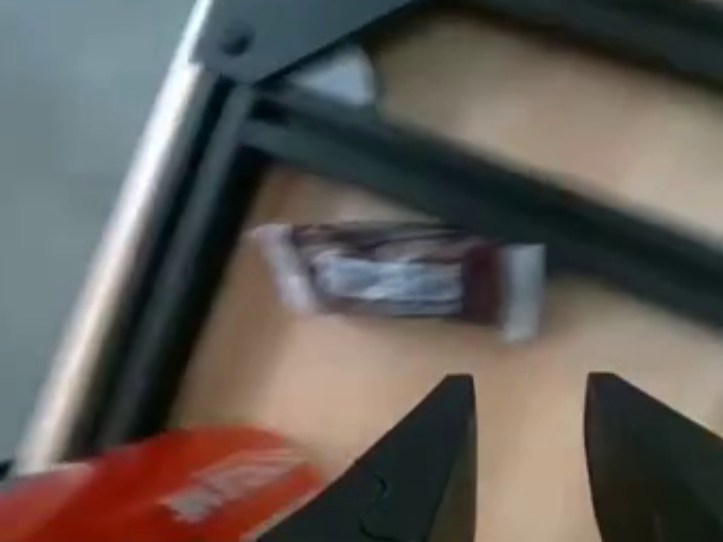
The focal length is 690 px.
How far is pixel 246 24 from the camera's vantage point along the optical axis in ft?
0.624

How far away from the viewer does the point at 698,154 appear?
169 mm

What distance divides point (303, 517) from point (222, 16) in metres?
0.159

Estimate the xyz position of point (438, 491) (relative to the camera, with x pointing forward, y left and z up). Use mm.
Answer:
(67, -8, -22)

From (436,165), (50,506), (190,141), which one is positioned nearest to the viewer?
(50,506)

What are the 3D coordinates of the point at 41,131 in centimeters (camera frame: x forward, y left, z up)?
(135.5, 56.7, 25.1)

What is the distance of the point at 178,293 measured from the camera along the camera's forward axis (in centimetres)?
20.0

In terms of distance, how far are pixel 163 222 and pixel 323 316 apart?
0.051 meters

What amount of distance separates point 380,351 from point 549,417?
0.050 metres

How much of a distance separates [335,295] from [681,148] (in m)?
0.098

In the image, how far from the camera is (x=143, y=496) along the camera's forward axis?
6.13 inches

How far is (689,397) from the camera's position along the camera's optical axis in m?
0.167

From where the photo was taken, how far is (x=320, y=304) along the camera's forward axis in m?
0.195

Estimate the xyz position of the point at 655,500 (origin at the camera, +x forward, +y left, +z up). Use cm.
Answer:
(7.1, -3.2, -2.5)

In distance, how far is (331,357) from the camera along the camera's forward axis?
0.202 meters

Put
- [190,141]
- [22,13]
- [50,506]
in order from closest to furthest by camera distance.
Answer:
[50,506] < [190,141] < [22,13]

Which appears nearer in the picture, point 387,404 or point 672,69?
point 672,69

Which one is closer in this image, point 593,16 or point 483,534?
point 593,16

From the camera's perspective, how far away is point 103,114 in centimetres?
130.9

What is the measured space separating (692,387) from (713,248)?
0.128 feet

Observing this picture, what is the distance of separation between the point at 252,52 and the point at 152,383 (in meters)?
0.095

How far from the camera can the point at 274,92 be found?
0.623 ft

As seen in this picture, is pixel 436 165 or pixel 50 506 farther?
pixel 436 165
